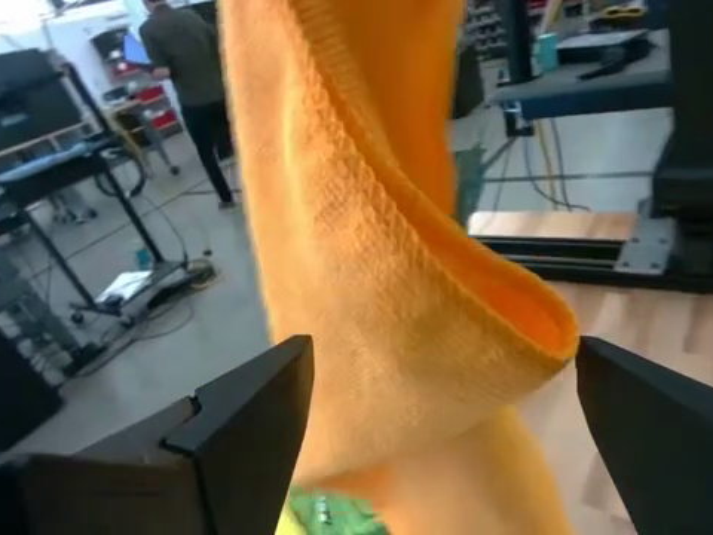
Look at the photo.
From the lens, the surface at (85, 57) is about 4.56 m away.
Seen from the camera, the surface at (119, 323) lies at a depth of 3.00 m.
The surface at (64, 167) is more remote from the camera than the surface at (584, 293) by 2.24 m.
